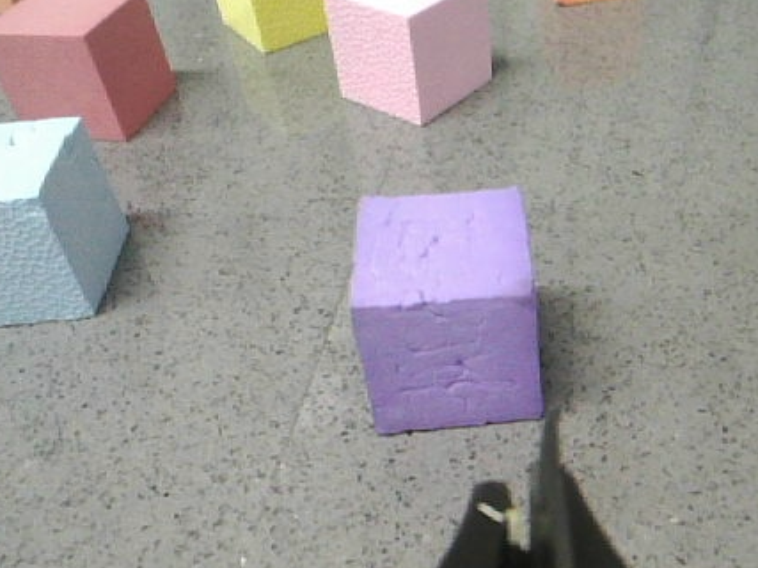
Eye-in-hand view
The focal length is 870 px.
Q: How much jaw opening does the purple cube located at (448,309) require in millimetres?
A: That'd be about 57 mm.
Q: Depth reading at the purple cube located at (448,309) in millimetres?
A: The purple cube located at (448,309) sits about 271 mm away.
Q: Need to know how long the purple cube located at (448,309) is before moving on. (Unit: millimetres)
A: I make the purple cube located at (448,309) about 81 mm.
